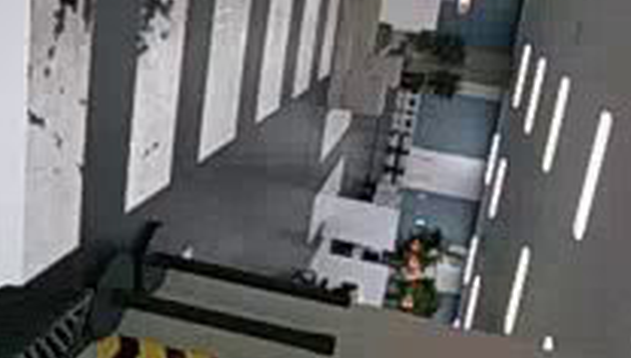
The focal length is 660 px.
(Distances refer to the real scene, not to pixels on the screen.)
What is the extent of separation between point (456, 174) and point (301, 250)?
8.318 metres

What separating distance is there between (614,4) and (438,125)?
802.5 cm

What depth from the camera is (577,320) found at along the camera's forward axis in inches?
232.02

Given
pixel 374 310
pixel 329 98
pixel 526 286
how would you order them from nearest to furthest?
pixel 374 310 < pixel 329 98 < pixel 526 286

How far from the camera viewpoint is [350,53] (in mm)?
6714

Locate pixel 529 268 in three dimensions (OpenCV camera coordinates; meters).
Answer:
(2.704, 1.117, 8.397)

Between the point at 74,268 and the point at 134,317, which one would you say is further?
the point at 134,317

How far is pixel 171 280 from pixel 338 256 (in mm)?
4610

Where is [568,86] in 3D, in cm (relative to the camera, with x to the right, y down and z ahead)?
(314.0, -115.3, 801.3)

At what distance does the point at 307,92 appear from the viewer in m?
5.587

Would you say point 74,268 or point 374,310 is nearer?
point 74,268

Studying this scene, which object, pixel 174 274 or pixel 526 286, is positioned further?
pixel 526 286

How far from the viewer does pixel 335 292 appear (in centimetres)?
283.4

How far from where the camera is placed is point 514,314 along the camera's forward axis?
8.810 meters

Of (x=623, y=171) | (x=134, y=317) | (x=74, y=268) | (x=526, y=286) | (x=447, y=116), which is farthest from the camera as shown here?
(x=447, y=116)

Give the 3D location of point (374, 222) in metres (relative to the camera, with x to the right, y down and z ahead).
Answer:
(0.692, 0.496, 7.747)

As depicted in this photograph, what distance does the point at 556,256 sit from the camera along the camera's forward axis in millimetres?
7080

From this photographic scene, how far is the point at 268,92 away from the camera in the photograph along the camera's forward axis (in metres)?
4.298

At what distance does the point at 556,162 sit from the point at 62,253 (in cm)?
687.4

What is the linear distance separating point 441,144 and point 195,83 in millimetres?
12030

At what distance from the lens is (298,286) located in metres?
2.809

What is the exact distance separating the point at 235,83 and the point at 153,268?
113.2 cm

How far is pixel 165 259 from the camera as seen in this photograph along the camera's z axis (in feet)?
9.444
